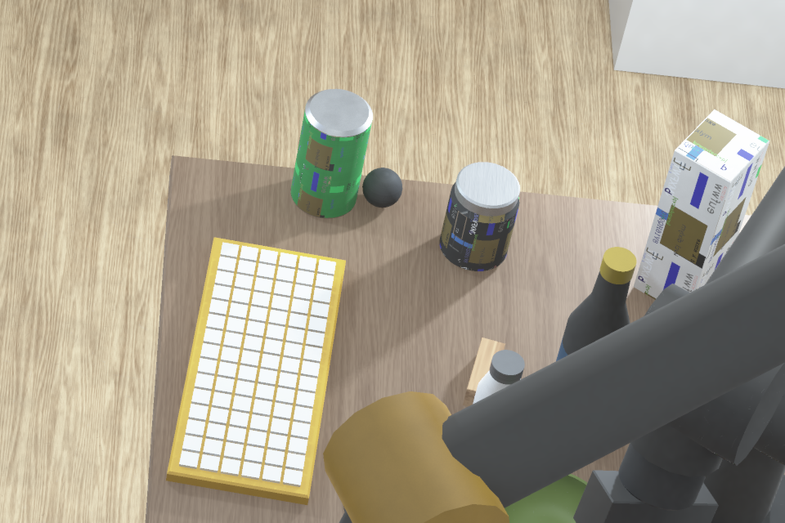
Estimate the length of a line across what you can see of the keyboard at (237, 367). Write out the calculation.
Physical size ≈ 12.9 cm
Opposite edges: (190, 359), (326, 382)
Size in pixels = √((326 - 190)² + (382 - 359)²) = 138 px
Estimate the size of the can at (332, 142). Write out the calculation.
Physical size ≈ 13.2 cm
Opposite edges: (318, 216), (343, 90)
Size in pixels = √((343 - 318)² + (216 - 90)²) = 128 px
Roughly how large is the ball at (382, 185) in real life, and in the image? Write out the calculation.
Physical size ≈ 3.9 cm
Opposite edges: (382, 167), (382, 207)
Size in pixels = 207 - 167 = 40 px
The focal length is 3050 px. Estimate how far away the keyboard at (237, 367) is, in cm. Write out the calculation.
Depth = focal length × physical size / size in pixels = 3050 × 12.9 / 138 = 285.1 cm
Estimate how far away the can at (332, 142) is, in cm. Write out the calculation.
Depth = focal length × physical size / size in pixels = 3050 × 13.2 / 128 = 314.5 cm
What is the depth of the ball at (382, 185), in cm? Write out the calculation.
Depth = focal length × physical size / size in pixels = 3050 × 3.9 / 40 = 297.4 cm
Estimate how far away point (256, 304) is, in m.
2.90
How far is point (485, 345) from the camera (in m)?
2.89
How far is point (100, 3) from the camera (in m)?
4.10
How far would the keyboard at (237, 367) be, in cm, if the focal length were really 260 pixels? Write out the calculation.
Depth = focal length × physical size / size in pixels = 260 × 12.9 / 138 = 24.3 cm
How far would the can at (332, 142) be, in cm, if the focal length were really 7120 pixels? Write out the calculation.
Depth = focal length × physical size / size in pixels = 7120 × 13.2 / 128 = 734.2 cm
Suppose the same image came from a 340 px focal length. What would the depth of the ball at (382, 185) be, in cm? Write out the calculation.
Depth = focal length × physical size / size in pixels = 340 × 3.9 / 40 = 33.1 cm
